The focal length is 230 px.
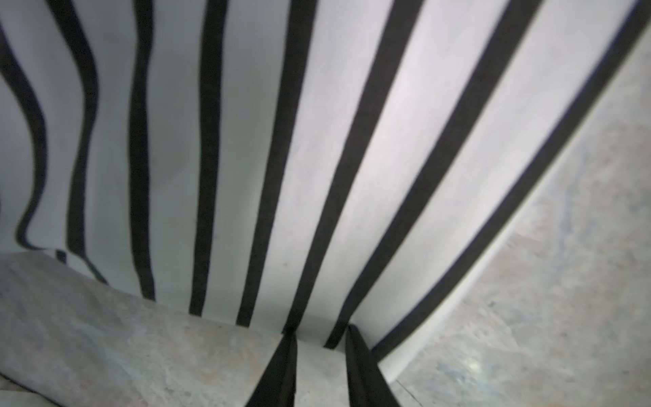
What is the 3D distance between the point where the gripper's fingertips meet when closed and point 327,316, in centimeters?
1.0

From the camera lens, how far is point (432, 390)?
103mm

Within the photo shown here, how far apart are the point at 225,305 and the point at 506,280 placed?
0.11 metres

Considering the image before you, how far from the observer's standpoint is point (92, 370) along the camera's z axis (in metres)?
0.15

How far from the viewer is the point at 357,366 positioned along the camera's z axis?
0.07 m

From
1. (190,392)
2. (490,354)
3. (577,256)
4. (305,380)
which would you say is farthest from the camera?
(190,392)

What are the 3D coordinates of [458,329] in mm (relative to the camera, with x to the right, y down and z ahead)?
(52, 43, 87)

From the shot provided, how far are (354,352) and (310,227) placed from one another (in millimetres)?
43

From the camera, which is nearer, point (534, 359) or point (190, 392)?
point (534, 359)

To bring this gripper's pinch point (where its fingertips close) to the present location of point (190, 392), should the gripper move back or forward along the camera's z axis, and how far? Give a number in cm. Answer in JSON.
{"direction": "forward", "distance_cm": 5.0}

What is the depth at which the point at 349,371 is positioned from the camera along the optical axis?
0.290ft

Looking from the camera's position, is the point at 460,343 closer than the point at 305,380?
Yes

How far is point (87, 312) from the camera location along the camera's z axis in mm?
126

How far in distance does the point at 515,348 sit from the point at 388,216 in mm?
72

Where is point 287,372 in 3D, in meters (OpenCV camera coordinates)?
(-0.010, 0.046, 0.069)

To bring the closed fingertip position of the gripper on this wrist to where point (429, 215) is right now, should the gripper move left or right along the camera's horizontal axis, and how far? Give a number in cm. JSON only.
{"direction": "right", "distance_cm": 3.4}

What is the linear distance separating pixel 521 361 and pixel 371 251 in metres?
0.07

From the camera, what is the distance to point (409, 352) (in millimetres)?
96

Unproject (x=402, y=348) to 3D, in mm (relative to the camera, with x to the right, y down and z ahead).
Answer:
(34, 54, 94)

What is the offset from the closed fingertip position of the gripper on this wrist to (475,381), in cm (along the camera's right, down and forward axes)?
(6.6, 1.8, 0.2)

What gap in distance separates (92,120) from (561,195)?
0.443 ft

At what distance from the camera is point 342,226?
0.248ft

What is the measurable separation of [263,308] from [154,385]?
119mm

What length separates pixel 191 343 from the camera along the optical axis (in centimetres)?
12.1

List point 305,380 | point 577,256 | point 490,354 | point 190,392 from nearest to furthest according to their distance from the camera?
point 577,256
point 490,354
point 305,380
point 190,392

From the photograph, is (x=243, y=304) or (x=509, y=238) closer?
(x=509, y=238)

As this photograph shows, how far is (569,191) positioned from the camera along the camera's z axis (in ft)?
0.20
